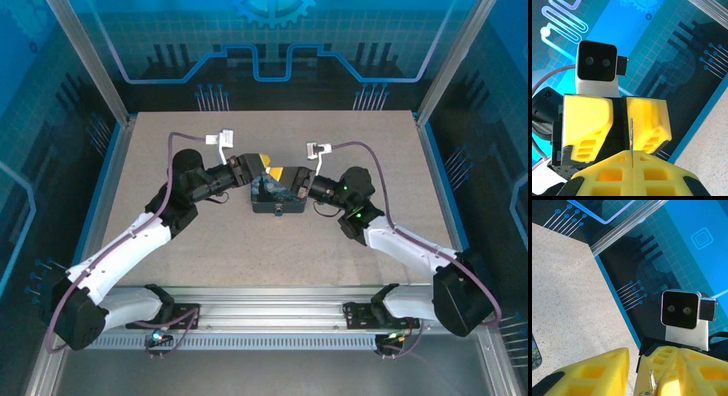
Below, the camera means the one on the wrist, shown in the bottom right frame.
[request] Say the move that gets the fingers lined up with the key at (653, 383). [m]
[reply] right 0.000 metres, down 0.020 metres
